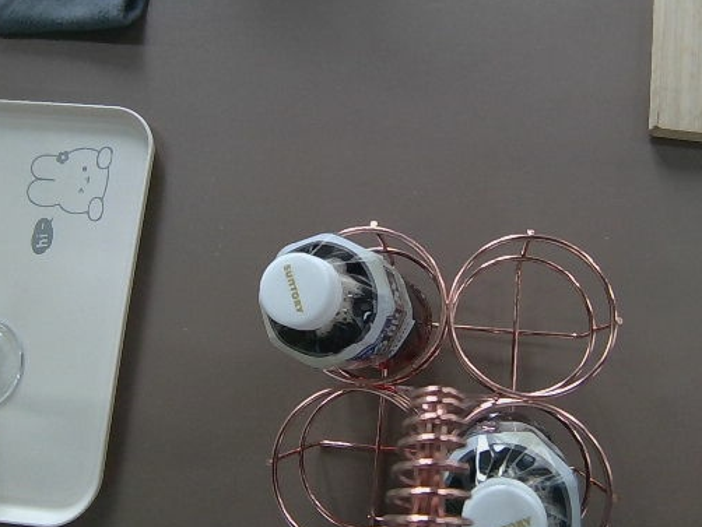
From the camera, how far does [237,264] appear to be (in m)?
0.485

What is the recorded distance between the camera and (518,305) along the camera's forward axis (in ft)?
1.519

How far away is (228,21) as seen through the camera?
52.5 centimetres

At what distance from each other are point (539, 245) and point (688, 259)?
106 millimetres

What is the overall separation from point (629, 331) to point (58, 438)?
411 millimetres

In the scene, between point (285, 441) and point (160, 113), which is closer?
point (285, 441)

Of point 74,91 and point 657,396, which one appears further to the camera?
point 74,91

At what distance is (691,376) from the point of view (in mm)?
445

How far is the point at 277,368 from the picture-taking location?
0.467 m

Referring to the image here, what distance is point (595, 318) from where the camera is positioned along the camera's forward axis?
1.501 feet

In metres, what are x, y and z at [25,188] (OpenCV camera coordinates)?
(-0.251, -0.058, 0.507)

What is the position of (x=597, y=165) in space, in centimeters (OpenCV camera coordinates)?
(18.4, -7.3, 47.9)

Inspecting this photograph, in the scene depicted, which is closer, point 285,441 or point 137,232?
point 285,441

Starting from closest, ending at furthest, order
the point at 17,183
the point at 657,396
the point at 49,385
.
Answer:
1. the point at 657,396
2. the point at 49,385
3. the point at 17,183

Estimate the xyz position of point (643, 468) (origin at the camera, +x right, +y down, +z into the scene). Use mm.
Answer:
(198, 139, 435)

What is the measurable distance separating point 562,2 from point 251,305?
1.111 feet

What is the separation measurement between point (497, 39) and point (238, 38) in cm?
20.5

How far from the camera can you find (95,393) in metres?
0.472

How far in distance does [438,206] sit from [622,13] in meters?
0.214

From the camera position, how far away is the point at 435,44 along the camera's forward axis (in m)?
0.508

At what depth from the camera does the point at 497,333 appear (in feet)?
1.510

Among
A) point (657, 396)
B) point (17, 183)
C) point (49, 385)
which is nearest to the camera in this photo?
point (657, 396)

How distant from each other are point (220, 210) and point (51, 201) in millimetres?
131
